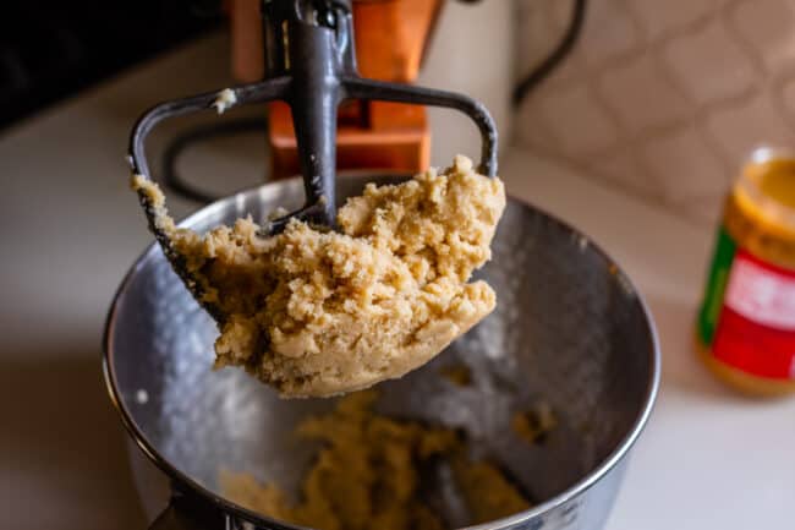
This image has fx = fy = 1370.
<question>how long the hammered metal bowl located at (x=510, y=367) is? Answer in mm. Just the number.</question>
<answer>220</answer>
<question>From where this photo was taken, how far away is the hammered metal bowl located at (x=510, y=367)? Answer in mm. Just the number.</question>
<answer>586</answer>
